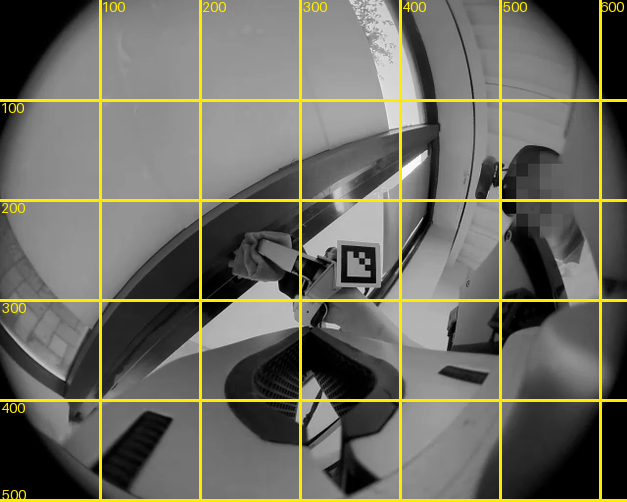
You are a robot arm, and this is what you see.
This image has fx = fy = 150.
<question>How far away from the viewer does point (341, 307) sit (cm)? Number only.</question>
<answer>22.9</answer>
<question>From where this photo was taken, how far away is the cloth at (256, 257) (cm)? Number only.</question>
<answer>24.2</answer>
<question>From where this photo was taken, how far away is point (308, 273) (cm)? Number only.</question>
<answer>23.5</answer>
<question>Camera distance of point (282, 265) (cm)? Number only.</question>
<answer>23.5</answer>
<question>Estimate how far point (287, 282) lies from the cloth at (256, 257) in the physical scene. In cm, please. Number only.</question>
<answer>7.1</answer>
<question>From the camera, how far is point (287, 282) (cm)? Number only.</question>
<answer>25.7</answer>
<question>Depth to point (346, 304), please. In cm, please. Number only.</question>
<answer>22.6</answer>
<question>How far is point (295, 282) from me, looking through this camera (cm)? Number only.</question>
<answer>24.9</answer>
